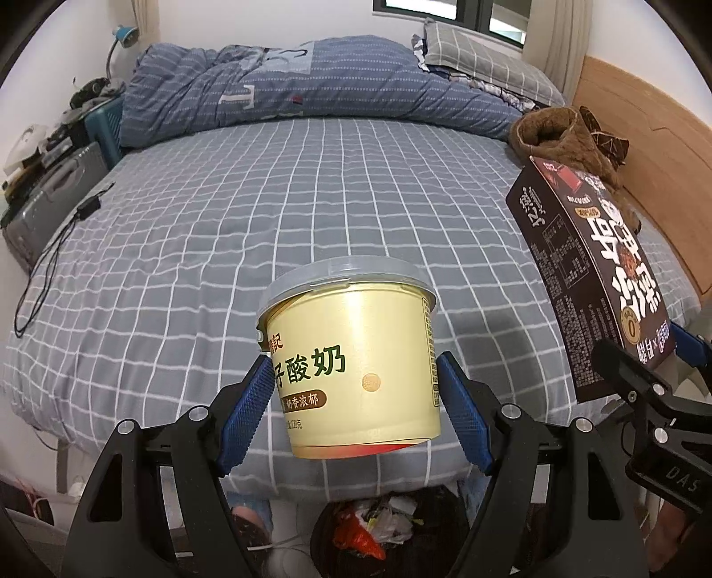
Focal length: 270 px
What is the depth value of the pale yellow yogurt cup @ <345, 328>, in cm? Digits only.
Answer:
8.9
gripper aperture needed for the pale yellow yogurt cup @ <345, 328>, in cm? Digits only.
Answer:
6.2
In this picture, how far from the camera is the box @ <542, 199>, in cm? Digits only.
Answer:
12.9
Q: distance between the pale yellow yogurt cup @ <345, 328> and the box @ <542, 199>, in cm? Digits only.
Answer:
14.1
